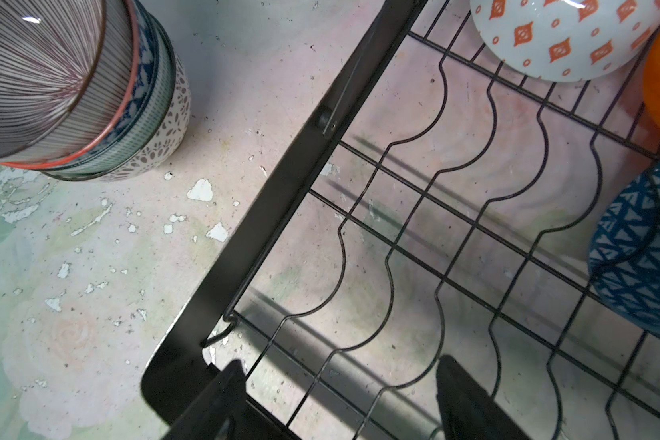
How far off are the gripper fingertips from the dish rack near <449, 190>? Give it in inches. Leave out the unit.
5.7
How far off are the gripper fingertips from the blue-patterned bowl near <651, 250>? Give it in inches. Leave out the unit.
8.2
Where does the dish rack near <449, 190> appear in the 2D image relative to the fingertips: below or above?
above
